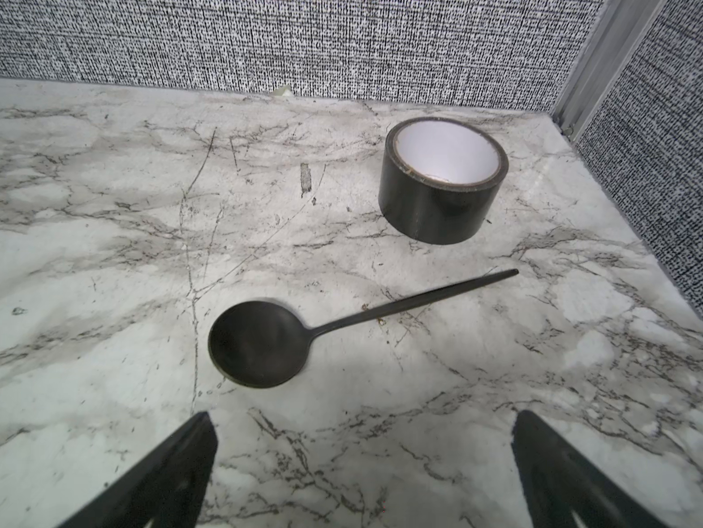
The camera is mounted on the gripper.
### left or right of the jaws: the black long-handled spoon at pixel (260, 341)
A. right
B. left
B. left

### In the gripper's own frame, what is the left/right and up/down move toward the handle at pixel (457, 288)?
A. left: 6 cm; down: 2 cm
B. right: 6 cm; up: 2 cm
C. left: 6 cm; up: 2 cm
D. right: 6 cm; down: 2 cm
D. right: 6 cm; down: 2 cm

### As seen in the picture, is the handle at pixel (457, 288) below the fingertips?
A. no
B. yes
A. no

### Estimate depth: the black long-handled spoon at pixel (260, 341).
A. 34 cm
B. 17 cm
B. 17 cm

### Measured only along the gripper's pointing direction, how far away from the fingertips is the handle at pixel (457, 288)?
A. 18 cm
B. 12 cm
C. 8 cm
B. 12 cm

